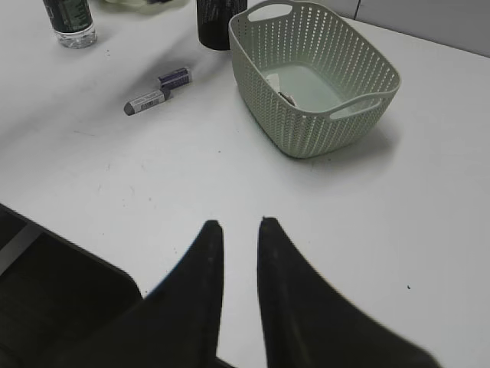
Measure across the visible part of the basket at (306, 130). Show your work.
True size ≈ 17.2 cm
Opposite edges: (252, 116), (352, 28)
Size in the image = √((352 - 252)² + (116 - 28)²) = 133 px
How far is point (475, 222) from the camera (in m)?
0.40
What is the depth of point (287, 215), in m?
0.40
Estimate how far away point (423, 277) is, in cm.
36.2
